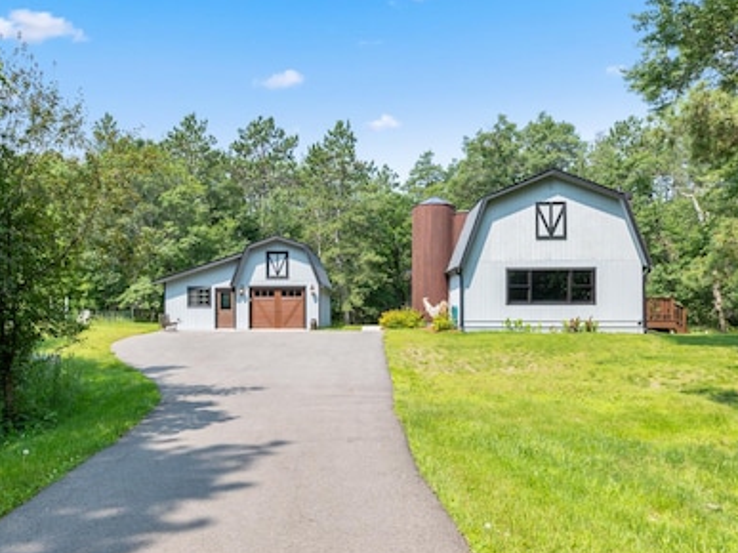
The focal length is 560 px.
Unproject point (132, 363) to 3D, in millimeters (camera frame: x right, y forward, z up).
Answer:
(-6398, 14547, -2347)

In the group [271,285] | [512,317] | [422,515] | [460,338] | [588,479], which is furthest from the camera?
[271,285]

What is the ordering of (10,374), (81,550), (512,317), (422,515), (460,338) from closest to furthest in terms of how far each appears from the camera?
1. (81,550)
2. (422,515)
3. (10,374)
4. (460,338)
5. (512,317)

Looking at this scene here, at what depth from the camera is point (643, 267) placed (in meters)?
21.7

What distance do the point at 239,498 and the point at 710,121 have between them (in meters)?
8.41

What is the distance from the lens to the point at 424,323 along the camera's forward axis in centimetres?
2589

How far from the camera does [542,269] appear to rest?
71.5ft

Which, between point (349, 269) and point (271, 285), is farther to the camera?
point (349, 269)

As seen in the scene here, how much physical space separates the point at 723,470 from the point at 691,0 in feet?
39.2

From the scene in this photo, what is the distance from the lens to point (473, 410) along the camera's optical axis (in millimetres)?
8864

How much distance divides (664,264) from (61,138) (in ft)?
135

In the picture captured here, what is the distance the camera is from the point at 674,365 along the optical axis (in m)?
13.4

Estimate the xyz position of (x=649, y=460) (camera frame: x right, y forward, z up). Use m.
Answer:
(3.08, 6.48, -2.07)

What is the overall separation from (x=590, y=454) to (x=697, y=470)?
1.02 meters

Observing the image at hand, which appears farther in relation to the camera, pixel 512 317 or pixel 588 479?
pixel 512 317

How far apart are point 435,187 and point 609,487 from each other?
48907mm

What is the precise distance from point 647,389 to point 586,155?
159ft

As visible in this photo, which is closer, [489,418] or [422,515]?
[422,515]

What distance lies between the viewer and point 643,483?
5555mm

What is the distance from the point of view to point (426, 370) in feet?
44.1

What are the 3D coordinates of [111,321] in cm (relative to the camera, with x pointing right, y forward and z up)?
(-1613, 3374, -282)

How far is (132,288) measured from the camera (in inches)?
1403

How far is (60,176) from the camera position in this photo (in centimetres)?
882
